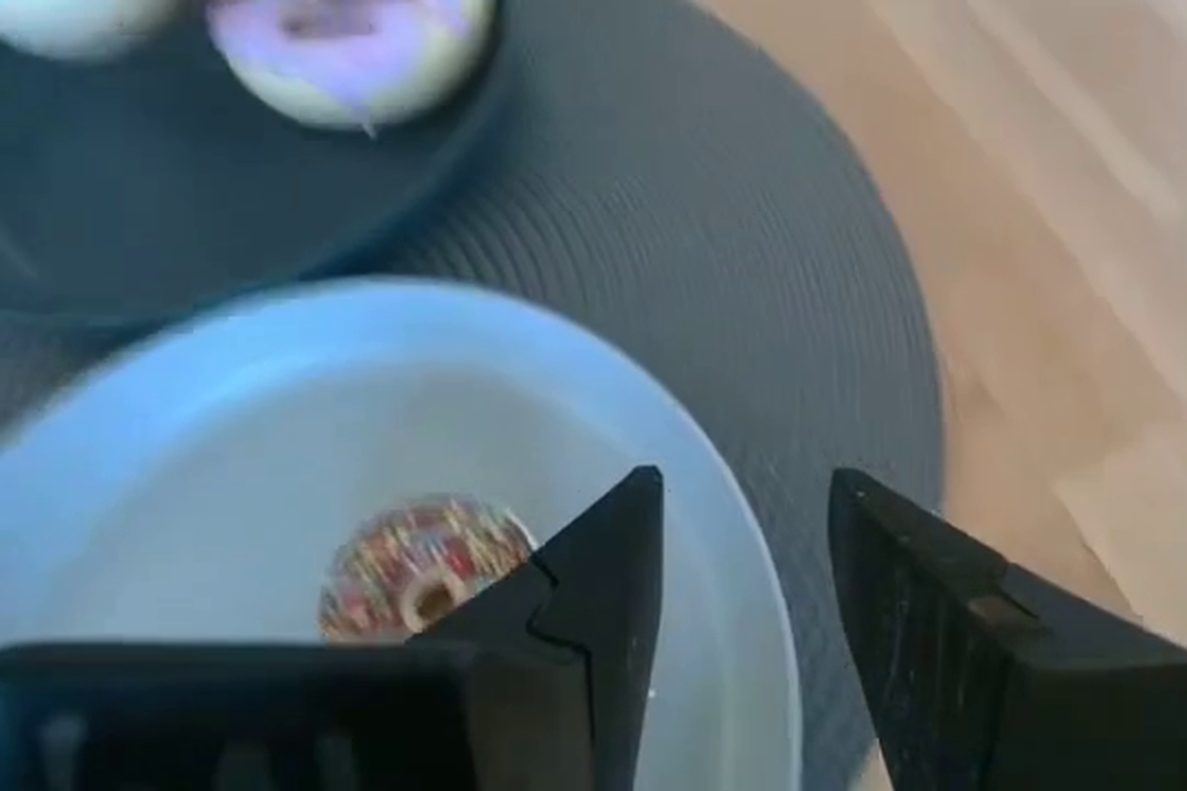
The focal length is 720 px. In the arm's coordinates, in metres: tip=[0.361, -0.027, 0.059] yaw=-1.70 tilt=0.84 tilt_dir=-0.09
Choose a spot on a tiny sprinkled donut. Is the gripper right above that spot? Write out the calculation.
Tiny sprinkled donut: at (434, 567)
Going straight down, the gripper lands at: (744, 588)
Offset right in the picture ≈ -0.066 m
Offset up in the picture ≈ 0.004 m
Picture right, in the arm's axes = (cos(yaw), sin(yaw)) = (cos(-1.70), sin(-1.70)) = (-0.129, -0.992)
Picture up, in the arm's axes = (-sin(yaw), cos(yaw)) = (0.992, -0.129)
Move = offset right × picture right + offset up × picture up = -0.066 × (-0.129, -0.992) + 0.004 × (0.992, -0.129) = (0.012, 0.065) m
Goal = tip + move = (0.361, -0.027) + (0.012, 0.065) = (0.373, 0.038) m
Distance to move = √(0.012² + 0.065²) = 0.066 m
Lined up (within 0.02 m)? 0.066 ≥ 0.02, so no
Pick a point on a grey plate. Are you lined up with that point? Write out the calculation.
Grey plate: at (203, 462)
Going straight down, the gripper lands at: (744, 588)
Offset right in the picture ≈ -0.133 m
Offset up in the picture ≈ 0.033 m
Picture right, in the arm's axes = (cos(yaw), sin(yaw)) = (cos(-1.70), sin(-1.70)) = (-0.129, -0.992)
Picture up, in the arm's axes = (-sin(yaw), cos(yaw)) = (0.992, -0.129)
Move = offset right × picture right + offset up × picture up = -0.133 × (-0.129, -0.992) + 0.033 × (0.992, -0.129) = (0.050, 0.128) m
Goal = tip + move = (0.361, -0.027) + (0.050, 0.128) = (0.411, 0.101) m
Distance to move = √(0.050² + 0.128²) = 0.137 m
Lined up (within 0.02 m)? 0.137 ≥ 0.02, so no
